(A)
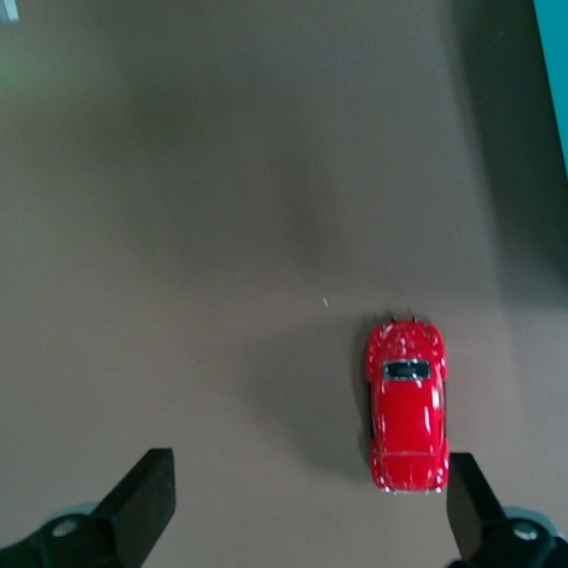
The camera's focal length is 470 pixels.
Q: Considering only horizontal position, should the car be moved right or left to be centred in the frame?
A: left
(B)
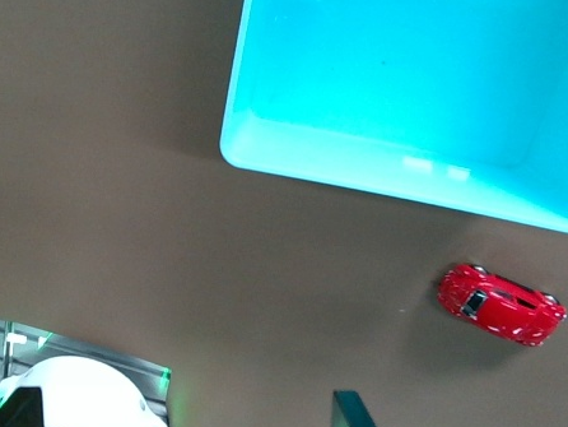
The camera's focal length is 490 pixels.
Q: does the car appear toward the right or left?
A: right
